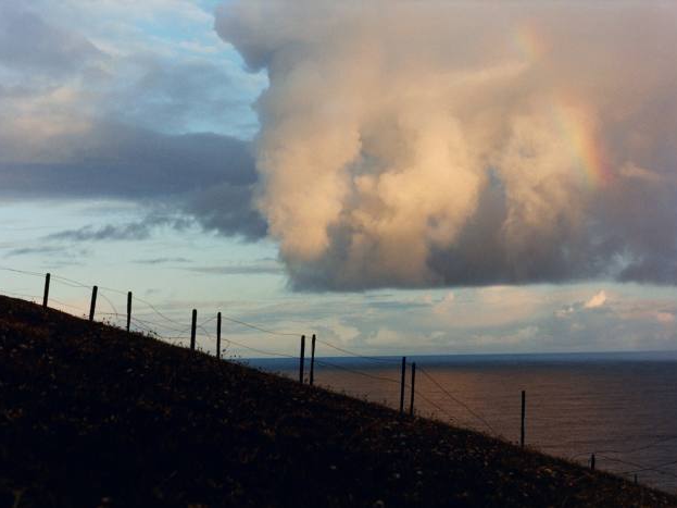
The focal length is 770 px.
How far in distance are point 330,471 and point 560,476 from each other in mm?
11295

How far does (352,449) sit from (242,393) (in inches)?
256

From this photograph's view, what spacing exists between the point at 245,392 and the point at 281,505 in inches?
454

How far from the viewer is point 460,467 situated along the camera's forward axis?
2180 cm

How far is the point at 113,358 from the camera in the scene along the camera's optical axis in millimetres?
26664

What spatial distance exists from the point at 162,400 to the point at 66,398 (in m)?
2.93

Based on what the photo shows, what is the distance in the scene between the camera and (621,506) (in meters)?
22.8

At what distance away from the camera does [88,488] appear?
44.3 ft

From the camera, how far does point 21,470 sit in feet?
45.3

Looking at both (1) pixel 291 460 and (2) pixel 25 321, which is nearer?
(1) pixel 291 460

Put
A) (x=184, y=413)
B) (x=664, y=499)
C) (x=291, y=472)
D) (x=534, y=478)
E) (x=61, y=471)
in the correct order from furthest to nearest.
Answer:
(x=664, y=499), (x=534, y=478), (x=184, y=413), (x=291, y=472), (x=61, y=471)

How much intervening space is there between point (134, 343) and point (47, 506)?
69.0 feet

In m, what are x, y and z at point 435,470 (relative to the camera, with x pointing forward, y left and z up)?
(20.50, -2.59, -5.79)

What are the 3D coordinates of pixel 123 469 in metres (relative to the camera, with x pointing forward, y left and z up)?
(14.86, 4.16, -4.17)

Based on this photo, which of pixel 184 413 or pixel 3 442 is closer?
pixel 3 442

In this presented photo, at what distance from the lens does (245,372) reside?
107 ft

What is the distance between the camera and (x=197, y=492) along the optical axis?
14607mm

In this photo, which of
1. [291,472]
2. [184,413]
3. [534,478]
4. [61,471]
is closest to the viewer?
[61,471]

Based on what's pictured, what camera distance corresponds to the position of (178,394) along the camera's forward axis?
22539mm

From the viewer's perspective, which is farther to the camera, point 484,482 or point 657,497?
point 657,497

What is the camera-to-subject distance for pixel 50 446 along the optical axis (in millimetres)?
15247

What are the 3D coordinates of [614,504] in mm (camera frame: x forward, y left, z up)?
(22850, -8238, -7462)

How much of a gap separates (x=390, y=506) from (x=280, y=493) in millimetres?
2406
